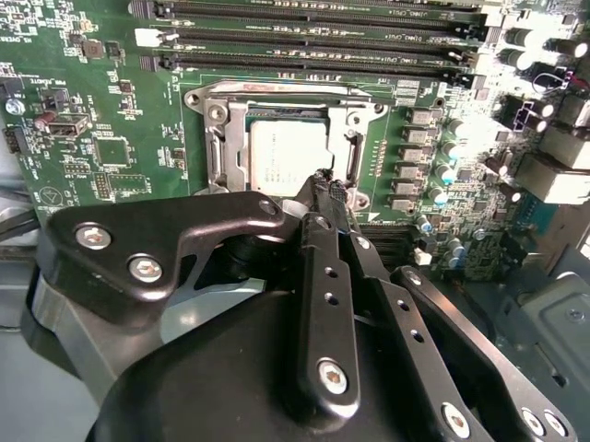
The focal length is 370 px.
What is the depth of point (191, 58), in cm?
16.7
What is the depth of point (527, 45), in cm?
17.0
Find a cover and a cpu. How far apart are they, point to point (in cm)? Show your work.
Cover: pixel (227, 138), depth ~ 18.5 cm
Cpu: pixel (280, 157), depth ~ 19.2 cm
Offset across the image ~ 2.8 cm
Depth offset = 19.2 - 18.5 = 0.7 cm
Straight-line distance = sqrt(offset across the image**2 + depth offset**2) = sqrt(2.8**2 + 0.7**2) = 2.9 cm
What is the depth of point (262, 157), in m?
0.191
